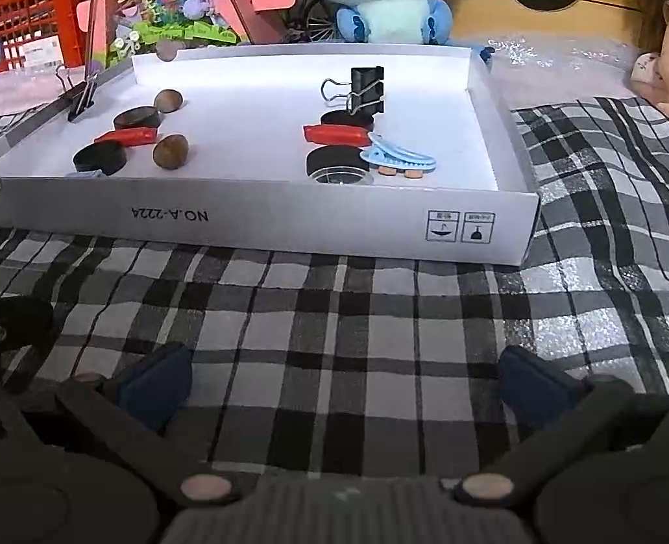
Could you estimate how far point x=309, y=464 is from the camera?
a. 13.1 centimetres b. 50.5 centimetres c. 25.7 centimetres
a
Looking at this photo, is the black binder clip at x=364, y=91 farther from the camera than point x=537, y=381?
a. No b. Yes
b
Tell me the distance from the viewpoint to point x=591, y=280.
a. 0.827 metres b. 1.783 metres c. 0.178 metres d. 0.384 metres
c
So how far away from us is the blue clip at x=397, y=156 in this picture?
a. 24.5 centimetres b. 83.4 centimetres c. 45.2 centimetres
a
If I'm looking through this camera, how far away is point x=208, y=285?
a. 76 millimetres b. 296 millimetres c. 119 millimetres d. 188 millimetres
d
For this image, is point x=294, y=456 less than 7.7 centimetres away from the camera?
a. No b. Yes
a
